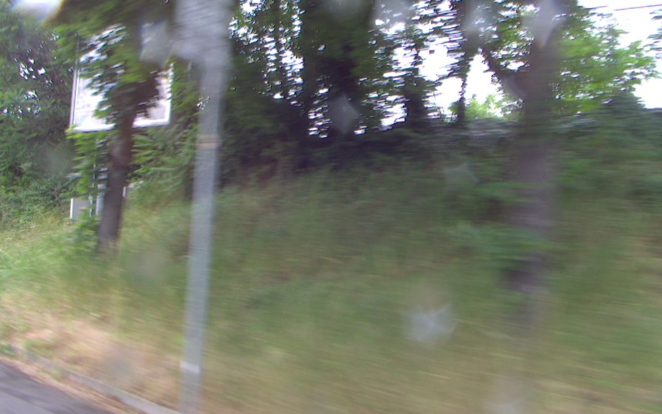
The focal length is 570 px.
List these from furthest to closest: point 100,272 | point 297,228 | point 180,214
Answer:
point 180,214
point 297,228
point 100,272

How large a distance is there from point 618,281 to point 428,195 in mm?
3667

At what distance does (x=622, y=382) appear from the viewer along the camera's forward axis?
3.88 meters

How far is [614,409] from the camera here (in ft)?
12.9

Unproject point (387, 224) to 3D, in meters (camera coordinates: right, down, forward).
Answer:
(0.83, 0.25, 8.44)

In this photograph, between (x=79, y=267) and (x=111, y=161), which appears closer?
(x=79, y=267)

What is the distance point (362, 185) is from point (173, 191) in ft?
15.2

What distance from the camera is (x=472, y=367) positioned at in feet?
14.1

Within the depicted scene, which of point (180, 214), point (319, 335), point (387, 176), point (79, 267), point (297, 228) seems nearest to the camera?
point (319, 335)

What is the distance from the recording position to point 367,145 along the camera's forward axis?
11390 millimetres

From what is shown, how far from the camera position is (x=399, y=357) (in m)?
4.49

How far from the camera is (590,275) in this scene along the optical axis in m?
5.33

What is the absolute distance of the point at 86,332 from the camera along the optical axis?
618 centimetres

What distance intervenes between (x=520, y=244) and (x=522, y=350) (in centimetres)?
79

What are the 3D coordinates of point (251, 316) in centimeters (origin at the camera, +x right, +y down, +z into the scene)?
(-90, 120, 641)

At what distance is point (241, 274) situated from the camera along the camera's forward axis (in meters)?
7.90

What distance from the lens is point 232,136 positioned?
11.9 meters

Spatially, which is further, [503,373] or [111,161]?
[111,161]

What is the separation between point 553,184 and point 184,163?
916cm

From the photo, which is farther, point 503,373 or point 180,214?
point 180,214

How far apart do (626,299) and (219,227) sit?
6222 mm

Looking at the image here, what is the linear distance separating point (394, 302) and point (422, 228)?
8.30 feet

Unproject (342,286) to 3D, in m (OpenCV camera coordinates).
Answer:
(0.13, 0.91, 6.76)
